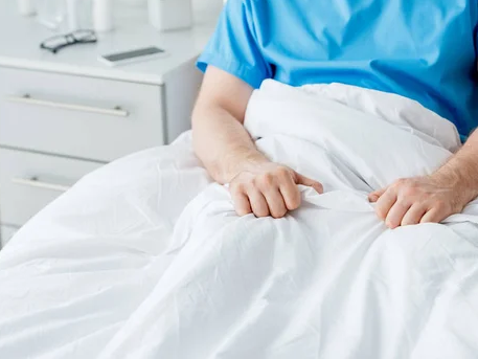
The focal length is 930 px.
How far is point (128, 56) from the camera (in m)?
2.061
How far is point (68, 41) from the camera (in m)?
2.186
